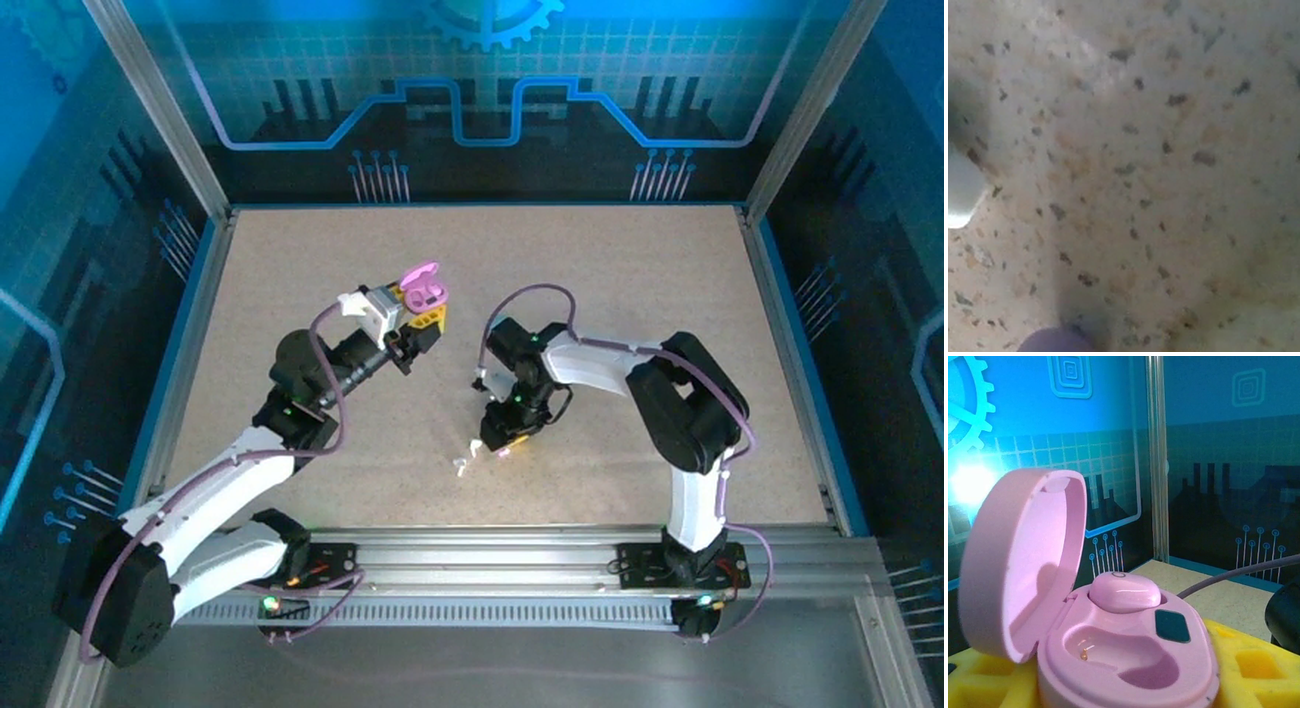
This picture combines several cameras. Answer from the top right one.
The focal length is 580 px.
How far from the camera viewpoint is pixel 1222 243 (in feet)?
0.266

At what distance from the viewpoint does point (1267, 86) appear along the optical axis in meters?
0.069

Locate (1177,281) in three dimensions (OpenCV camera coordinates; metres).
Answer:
(0.008, 0.016, 0.087)

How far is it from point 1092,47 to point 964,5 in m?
0.020

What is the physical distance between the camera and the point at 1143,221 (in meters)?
0.084

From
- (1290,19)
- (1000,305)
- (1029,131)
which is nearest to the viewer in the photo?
(1290,19)

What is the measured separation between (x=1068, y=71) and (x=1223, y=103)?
0.021 meters

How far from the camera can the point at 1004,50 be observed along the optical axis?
3.17 inches

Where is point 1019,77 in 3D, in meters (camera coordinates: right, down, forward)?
(-0.015, -0.014, 0.082)

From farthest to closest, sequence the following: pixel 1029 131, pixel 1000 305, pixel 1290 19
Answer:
pixel 1000 305 → pixel 1029 131 → pixel 1290 19

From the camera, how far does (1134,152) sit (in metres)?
0.080

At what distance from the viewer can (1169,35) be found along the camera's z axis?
0.071 meters

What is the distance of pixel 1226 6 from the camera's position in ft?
0.219

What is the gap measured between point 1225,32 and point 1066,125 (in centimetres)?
2.6

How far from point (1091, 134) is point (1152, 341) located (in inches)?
1.41

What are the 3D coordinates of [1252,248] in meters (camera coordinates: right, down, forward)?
(0.017, 0.010, 0.080)

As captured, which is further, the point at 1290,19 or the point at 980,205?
the point at 980,205

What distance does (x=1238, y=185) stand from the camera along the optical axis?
7.6 centimetres

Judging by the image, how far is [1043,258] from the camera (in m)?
0.095

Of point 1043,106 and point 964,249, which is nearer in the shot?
point 1043,106
